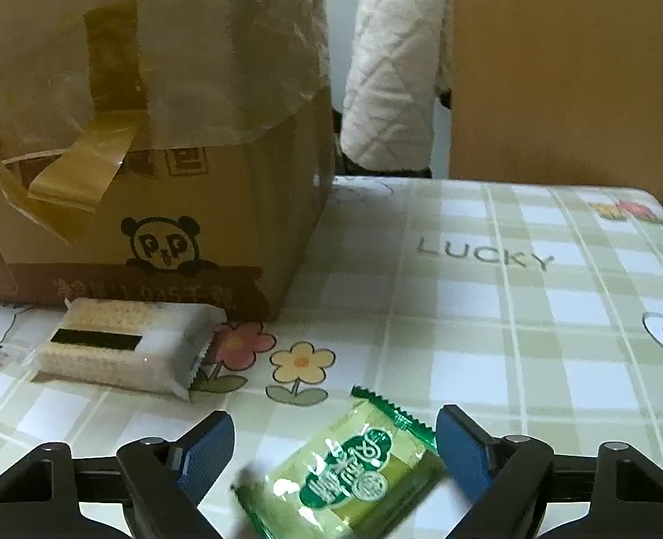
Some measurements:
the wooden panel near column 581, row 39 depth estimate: 39.0 cm
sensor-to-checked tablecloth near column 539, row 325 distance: 22.5 cm
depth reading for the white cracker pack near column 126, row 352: 20.2 cm
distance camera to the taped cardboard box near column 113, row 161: 16.8 cm
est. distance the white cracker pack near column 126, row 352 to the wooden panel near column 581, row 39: 50.4 cm
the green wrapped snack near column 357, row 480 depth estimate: 11.9 cm
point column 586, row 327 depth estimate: 22.0 cm
